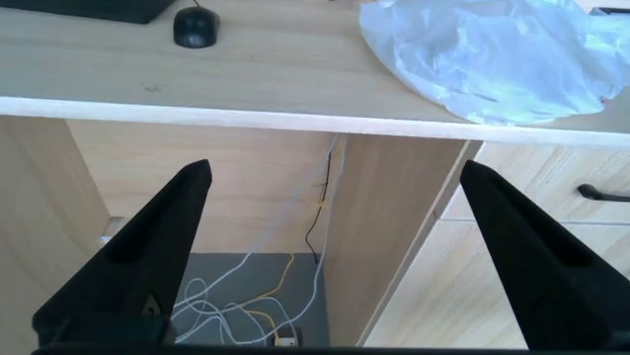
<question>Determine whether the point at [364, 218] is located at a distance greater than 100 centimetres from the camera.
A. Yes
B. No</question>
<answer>B</answer>
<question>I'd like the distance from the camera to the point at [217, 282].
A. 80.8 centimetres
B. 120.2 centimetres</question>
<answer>B</answer>
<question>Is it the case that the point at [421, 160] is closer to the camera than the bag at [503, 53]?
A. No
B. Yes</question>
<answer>A</answer>
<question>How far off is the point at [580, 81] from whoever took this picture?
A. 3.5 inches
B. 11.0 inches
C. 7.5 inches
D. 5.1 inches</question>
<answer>B</answer>
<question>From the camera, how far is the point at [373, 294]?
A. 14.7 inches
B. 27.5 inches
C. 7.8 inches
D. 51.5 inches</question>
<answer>B</answer>
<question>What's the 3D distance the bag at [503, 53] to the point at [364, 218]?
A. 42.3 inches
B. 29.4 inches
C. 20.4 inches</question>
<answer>C</answer>
